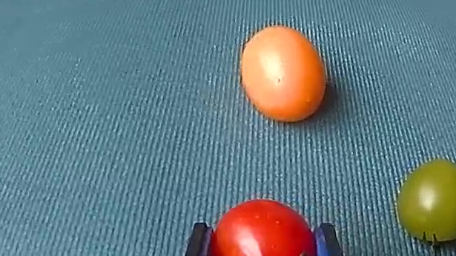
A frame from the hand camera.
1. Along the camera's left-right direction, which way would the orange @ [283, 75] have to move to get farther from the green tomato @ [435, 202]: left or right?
left
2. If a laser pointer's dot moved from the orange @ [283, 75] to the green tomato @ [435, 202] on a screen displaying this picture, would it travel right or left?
right
